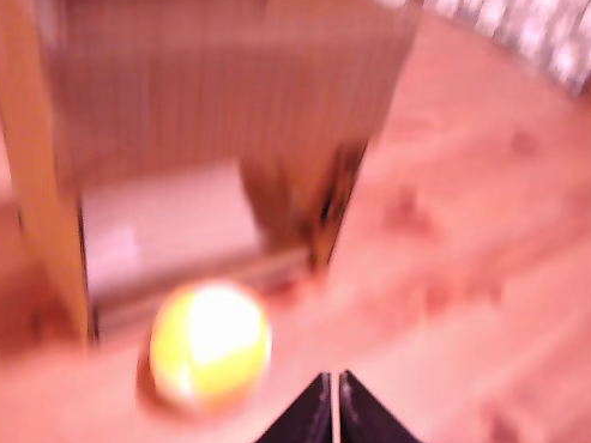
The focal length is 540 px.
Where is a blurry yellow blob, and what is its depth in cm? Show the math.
Position in the image: (210, 347)
Edge pixels: (150, 345), (270, 345)
Apparent size = 270 - 150 = 120 px
Real size ≈ 5.7 cm
Depth = focal length × real size / apparent size = 540 × 5.7 / 120 = 25.6 cm
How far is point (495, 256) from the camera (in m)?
0.400
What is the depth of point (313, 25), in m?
0.202
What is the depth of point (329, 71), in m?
0.222
